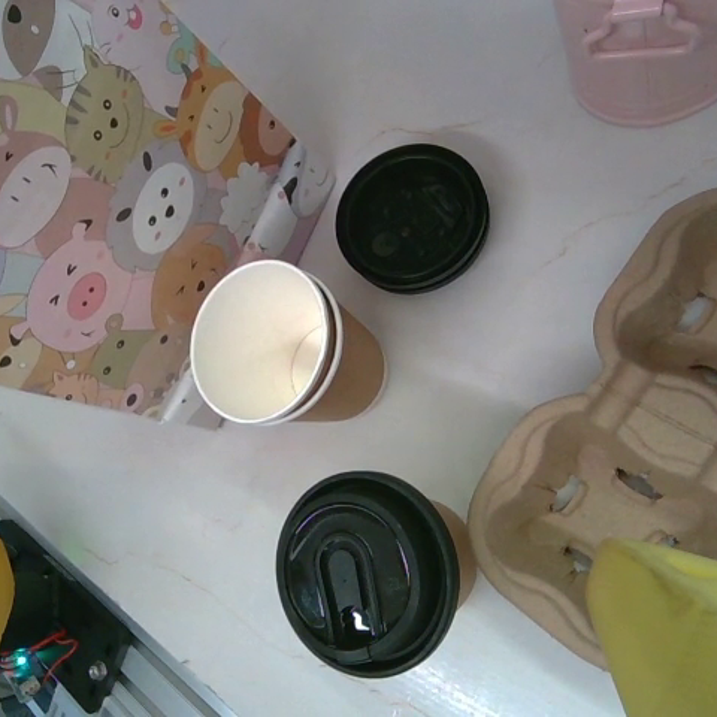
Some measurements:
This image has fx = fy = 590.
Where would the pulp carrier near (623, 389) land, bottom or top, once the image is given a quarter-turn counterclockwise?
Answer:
top
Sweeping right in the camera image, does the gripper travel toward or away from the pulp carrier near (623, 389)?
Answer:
toward
